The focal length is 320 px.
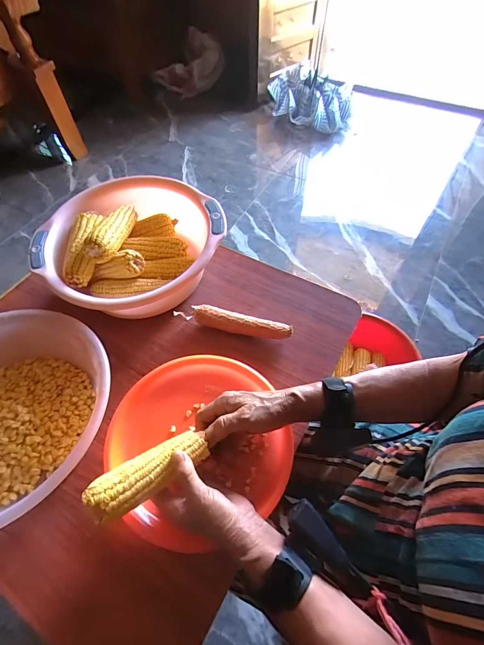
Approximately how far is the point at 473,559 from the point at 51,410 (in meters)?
0.49

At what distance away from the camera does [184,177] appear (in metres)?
1.80

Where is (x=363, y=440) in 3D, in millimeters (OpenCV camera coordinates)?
(152, 149, 408)

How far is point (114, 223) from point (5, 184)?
1.50 meters

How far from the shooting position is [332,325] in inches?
21.58

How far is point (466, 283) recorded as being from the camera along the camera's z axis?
1.27 metres

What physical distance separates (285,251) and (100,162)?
1221 millimetres

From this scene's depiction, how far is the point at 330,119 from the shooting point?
2231 mm

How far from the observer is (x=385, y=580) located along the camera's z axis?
347mm

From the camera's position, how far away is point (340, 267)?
1.34 metres

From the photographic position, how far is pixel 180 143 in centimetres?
209.3

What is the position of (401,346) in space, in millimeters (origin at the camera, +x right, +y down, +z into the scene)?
(499, 75, 1017)

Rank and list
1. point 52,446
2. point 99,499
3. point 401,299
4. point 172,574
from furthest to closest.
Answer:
point 401,299
point 52,446
point 172,574
point 99,499

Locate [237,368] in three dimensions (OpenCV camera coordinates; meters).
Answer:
(-0.007, 0.068, 0.485)

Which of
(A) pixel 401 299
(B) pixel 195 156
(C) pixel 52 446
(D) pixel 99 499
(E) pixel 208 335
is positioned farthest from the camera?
(B) pixel 195 156

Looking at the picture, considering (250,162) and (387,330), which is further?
(250,162)

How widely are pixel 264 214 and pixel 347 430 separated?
4.327 feet

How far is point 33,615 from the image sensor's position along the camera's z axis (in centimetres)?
34.7

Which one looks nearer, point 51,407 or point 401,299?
point 51,407

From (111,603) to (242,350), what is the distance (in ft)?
1.14

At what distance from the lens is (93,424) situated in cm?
38.7

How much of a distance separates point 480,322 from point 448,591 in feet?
3.76

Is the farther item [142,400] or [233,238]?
[233,238]
